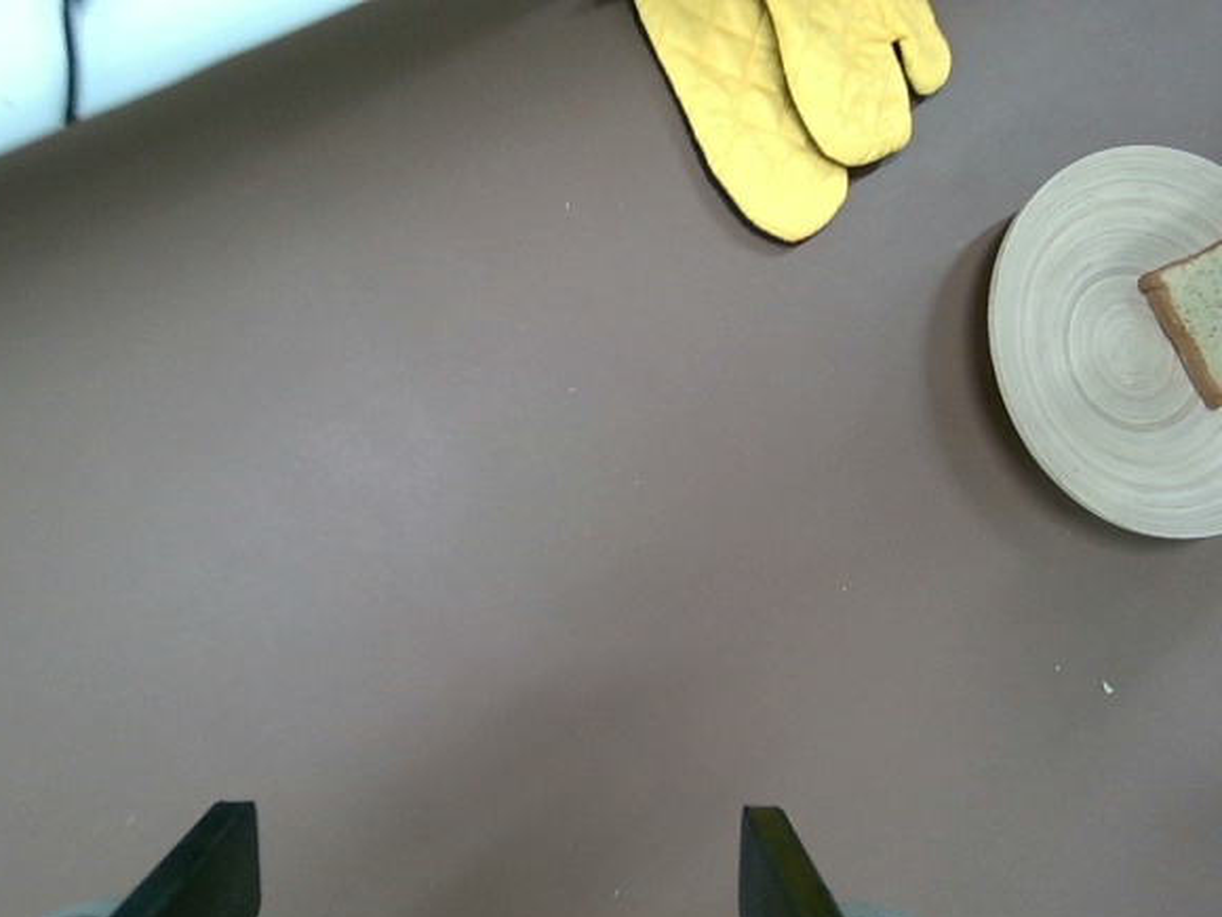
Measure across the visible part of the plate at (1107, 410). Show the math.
Physical size: about 27.5 cm
Edge pixels: (1105, 152), (1105, 517)
Size in pixels = 517 - 152 = 365 px
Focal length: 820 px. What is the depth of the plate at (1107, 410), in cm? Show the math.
Depth = focal length * physical size / size in pixels = 820 * 27.5 / 365 = 61.8 cm
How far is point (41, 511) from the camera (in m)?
0.471
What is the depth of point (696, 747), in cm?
53.8
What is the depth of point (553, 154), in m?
0.554
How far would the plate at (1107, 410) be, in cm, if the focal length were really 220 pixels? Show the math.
Depth = focal length * physical size / size in pixels = 220 * 27.5 / 365 = 16.6 cm
